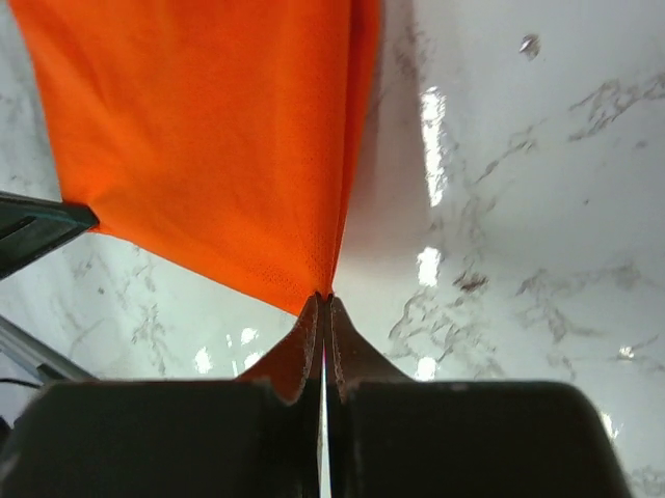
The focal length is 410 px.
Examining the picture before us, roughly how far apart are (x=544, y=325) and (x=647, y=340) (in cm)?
3.0

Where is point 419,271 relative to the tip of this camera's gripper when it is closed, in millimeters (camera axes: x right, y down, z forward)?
(39, -12, 22)

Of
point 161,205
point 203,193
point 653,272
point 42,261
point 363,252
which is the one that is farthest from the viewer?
point 42,261

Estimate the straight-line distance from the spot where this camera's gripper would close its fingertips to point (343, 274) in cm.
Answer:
4.8

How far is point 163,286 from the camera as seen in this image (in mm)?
299

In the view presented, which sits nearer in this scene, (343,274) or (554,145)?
(554,145)

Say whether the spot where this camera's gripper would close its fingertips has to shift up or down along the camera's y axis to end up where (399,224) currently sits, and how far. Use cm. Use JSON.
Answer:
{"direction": "up", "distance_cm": 3.1}

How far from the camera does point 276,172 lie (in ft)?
0.58

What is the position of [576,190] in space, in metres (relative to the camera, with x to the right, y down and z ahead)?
(0.078, -0.019, 0.127)

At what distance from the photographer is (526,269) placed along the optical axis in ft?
0.48

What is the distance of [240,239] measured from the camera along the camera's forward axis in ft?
0.67

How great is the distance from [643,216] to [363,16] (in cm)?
11.1

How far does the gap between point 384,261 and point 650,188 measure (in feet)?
0.32

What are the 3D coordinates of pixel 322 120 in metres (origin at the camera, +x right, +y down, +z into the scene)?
(-0.003, -0.048, 0.152)

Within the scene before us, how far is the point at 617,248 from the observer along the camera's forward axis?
127 mm

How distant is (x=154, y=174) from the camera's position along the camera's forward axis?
229mm

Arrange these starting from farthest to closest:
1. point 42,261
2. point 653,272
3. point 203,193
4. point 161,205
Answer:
point 42,261, point 161,205, point 203,193, point 653,272

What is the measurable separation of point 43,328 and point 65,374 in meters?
0.07

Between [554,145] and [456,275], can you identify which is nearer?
[554,145]

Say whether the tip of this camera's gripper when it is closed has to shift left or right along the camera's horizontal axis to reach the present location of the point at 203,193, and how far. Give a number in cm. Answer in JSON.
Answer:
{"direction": "left", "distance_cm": 6.5}

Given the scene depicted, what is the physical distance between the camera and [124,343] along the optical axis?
0.38 metres

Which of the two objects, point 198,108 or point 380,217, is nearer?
point 380,217

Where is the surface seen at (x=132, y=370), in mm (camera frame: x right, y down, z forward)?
(-195, 119, 397)

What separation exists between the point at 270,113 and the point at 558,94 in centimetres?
10.5

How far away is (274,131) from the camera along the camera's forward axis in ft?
0.56

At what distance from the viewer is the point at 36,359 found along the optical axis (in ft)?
1.94

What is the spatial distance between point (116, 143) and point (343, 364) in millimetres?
219
